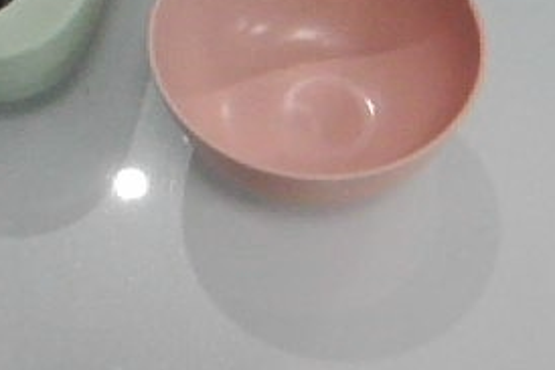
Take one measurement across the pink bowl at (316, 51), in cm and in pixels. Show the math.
Actual size ≈ 13.5 cm
Edge pixels: (150, 48), (483, 48)
Apparent size = 483 - 150 = 333 px
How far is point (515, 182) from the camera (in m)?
0.441
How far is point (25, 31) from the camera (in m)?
0.387
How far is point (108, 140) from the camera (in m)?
0.439
